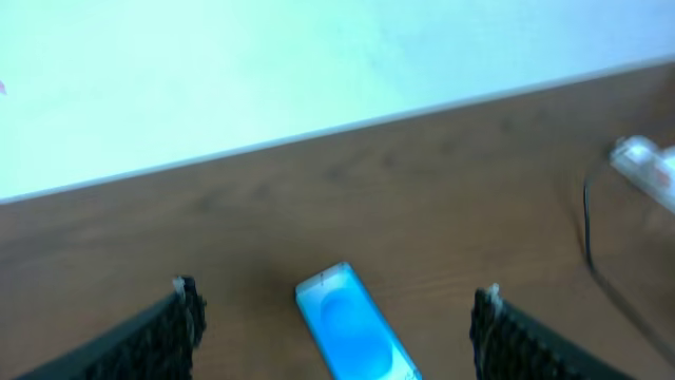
Estimate the vertical offset, in the gripper's own frame, from the end-effector axis to the phone at (357,342). In m, please. Roughly is fine. 0.23 metres down.
Checking alignment with the phone at (357,342): does the arm go left or right? Right.
Determine if the end effector, advanced 0.4 metres along its pointing direction, would still be short of the phone at (357,342). No.
